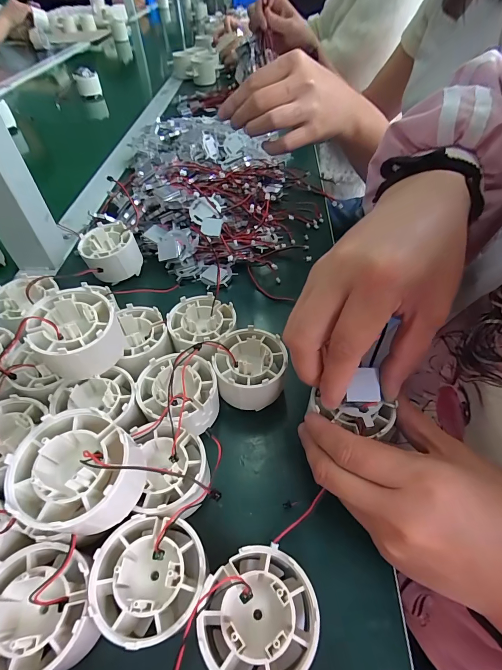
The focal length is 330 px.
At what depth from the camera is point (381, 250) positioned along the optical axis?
0.157 meters

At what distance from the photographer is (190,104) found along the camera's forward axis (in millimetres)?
741

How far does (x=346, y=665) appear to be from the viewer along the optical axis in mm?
142

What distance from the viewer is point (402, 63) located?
2.177 ft

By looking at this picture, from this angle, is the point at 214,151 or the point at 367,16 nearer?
the point at 214,151

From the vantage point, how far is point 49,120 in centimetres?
113.8

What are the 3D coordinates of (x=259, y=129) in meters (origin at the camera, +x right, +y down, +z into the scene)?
(0.008, -0.178, 0.312)

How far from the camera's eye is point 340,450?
158 mm

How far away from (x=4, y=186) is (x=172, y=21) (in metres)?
2.466

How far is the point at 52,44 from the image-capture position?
1.448 metres

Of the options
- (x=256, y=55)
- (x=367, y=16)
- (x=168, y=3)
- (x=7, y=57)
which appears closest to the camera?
(x=256, y=55)

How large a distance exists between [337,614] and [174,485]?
0.352 ft

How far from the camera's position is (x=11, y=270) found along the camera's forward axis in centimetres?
37.9

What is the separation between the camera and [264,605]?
14.0 cm

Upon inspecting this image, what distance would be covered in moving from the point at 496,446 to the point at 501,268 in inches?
4.02

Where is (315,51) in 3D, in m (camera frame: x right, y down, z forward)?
(0.115, -0.497, 0.642)

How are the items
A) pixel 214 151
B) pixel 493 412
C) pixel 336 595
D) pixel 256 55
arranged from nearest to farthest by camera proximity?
pixel 336 595, pixel 493 412, pixel 214 151, pixel 256 55

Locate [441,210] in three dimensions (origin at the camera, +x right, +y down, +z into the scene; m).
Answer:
(0.104, -0.066, 0.187)

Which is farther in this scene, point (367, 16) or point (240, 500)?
point (367, 16)

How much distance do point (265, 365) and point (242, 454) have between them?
0.062 meters

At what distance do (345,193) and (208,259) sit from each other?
762 mm

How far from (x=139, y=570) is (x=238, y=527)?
5.8 centimetres

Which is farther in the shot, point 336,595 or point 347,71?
point 347,71
